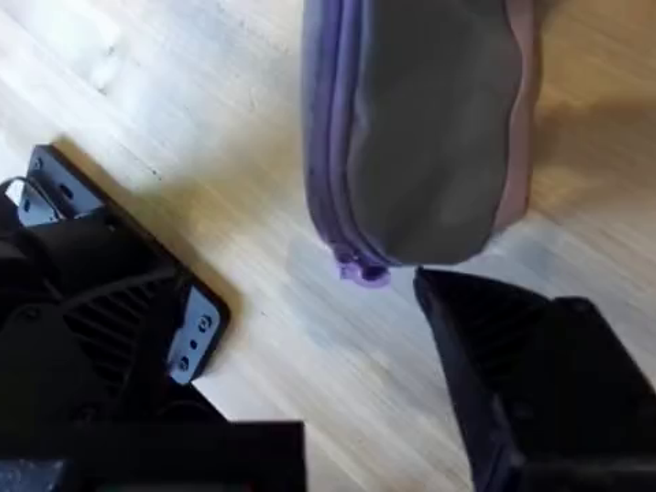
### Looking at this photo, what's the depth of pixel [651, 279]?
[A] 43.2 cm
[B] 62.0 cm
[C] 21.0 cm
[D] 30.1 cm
[C] 21.0 cm

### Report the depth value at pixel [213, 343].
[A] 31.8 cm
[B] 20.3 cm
[A] 31.8 cm

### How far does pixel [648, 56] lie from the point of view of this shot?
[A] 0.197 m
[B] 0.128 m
[A] 0.197 m

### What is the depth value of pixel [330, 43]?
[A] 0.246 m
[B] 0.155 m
[B] 0.155 m

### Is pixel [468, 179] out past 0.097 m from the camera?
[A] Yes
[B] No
[A] Yes

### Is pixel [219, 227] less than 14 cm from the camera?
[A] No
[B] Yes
[A] No

